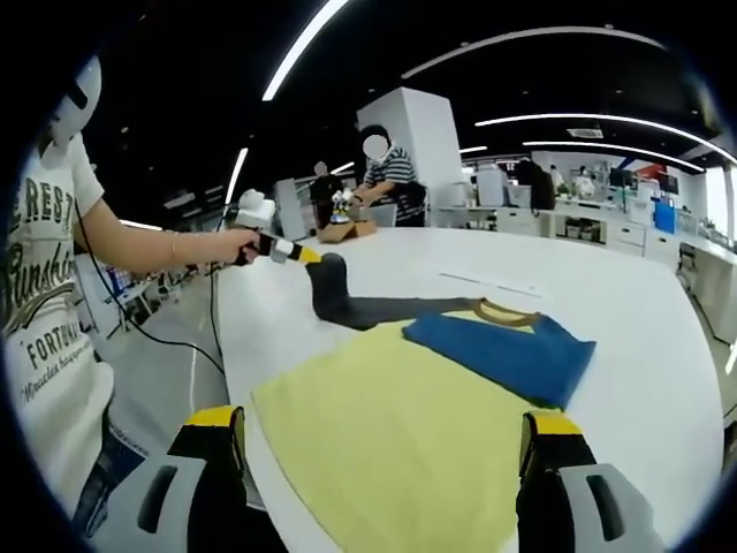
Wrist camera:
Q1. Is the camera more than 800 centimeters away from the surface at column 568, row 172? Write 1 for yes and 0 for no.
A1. 0

